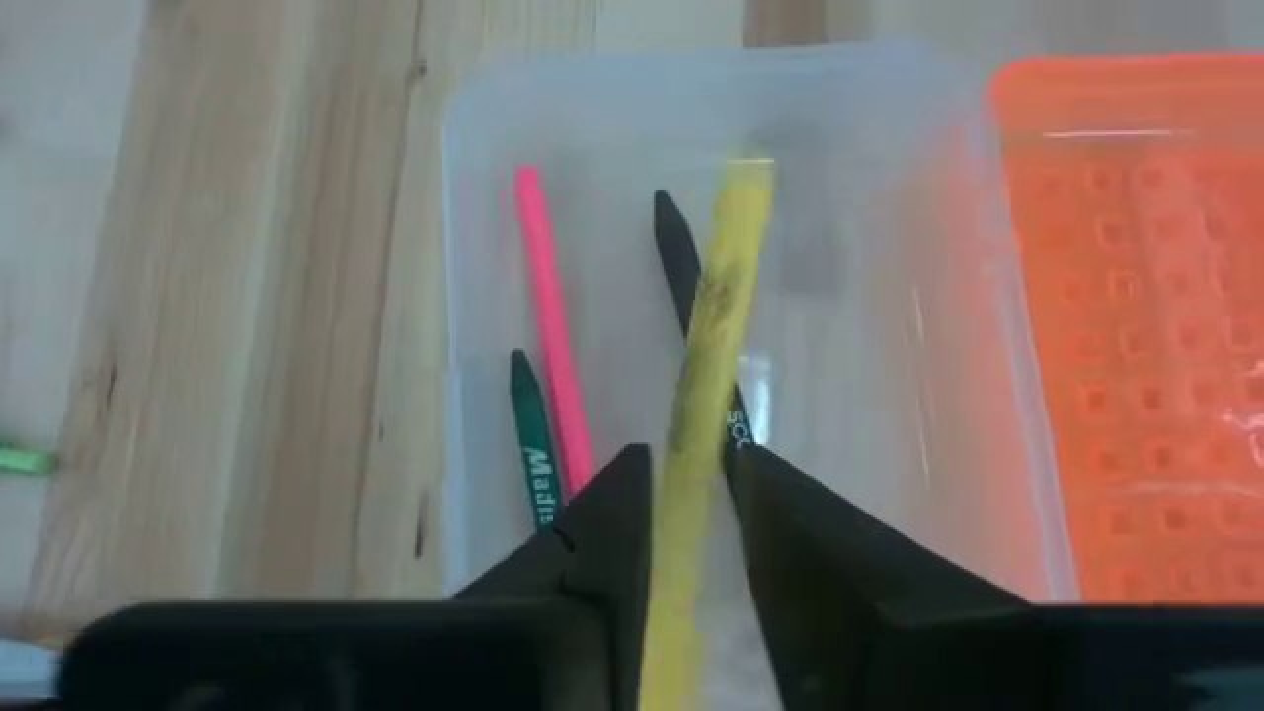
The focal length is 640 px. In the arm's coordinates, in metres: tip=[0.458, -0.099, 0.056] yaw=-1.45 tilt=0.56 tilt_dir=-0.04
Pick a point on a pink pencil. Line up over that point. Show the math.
Pink pencil: at (552, 352)
Where the gripper would land: (649, 476)
Offset right in the image ≈ -0.026 m
Offset up in the image ≈ 0.031 m
Image right, in the arm's axes = (cos(yaw), sin(yaw)) = (cos(-1.45), sin(-1.45)) = (0.121, -0.993)
Image up, in the arm's axes = (-sin(yaw), cos(yaw)) = (0.993, 0.121)
Move = offset right × image right + offset up × image up = -0.026 × (0.121, -0.993) + 0.031 × (0.993, 0.121) = (0.028, 0.030) m
New position = tip + move = (0.458, -0.099) + (0.028, 0.030) = (0.486, -0.069) m
Length of the move = √(0.028² + 0.030²) = 0.041 m
Lined up to begin with (within 0.02 m)? 0.041 ≥ 0.02, so no
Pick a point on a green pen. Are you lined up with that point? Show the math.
Green pen: at (532, 467)
Where the gripper would land: (649, 476)
Offset right in the image ≈ -0.030 m
Offset up in the image ≈ 0.002 m
Image right, in the arm's axes = (cos(yaw), sin(yaw)) = (cos(-1.45), sin(-1.45)) = (0.121, -0.993)
Image up, in the arm's axes = (-sin(yaw), cos(yaw)) = (0.993, 0.121)
Move = offset right × image right + offset up × image up = -0.030 × (0.121, -0.993) + 0.002 × (0.993, 0.121) = (-0.002, 0.030) m
New position = tip + move = (0.458, -0.099) + (-0.002, 0.030) = (0.456, -0.069) m
Length of the move = √((-0.002)² + 0.030²) = 0.030 m
Lined up (within 0.02 m)? 0.030 ≥ 0.02, so no
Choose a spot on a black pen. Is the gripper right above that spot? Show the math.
Black pen: at (678, 253)
Where the gripper would land: (649, 476)
Offset right in the image ≈ 0.007 m
Offset up in the image ≈ 0.059 m
Image right, in the arm's axes = (cos(yaw), sin(yaw)) = (cos(-1.45), sin(-1.45)) = (0.121, -0.993)
Image up, in the arm's axes = (-sin(yaw), cos(yaw)) = (0.993, 0.121)
Move = offset right × image right + offset up × image up = 0.007 × (0.121, -0.993) + 0.059 × (0.993, 0.121) = (0.059, 0.000) m
New position = tip + move = (0.458, -0.099) + (0.059, 0.000) = (0.517, -0.099) m
Length of the move = √(0.059² + 0.000²) = 0.059 m
Lined up (within 0.02 m)? 0.059 ≥ 0.02, so no
